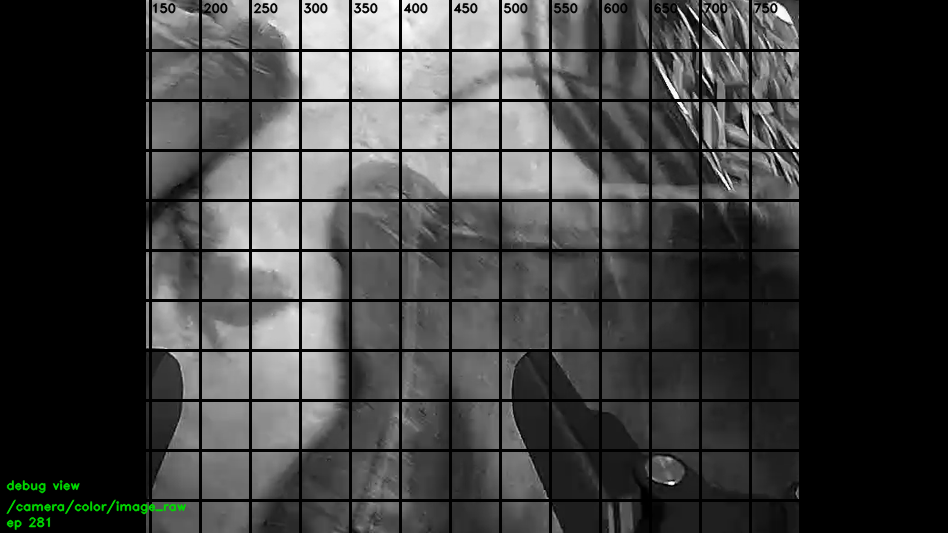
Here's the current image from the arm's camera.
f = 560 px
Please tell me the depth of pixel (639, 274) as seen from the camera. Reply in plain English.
The camera is 15.6 cm from pixel (639, 274).

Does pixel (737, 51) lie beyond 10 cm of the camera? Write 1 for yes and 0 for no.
1

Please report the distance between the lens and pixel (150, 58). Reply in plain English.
That's 16.4 cm.

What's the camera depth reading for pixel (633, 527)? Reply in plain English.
The camera is 7.5 cm from pixel (633, 527).

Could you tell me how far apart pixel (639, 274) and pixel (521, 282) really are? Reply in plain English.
Close to 3.4 cm.

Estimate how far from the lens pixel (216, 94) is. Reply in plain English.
About 15.9 cm from the camera.

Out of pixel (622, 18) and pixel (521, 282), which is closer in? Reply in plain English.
Pixel (521, 282) sits closer.

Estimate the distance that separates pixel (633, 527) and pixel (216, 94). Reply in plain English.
~16.5 cm

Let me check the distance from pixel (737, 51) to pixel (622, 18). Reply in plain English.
Around 5.7 cm, point to point.

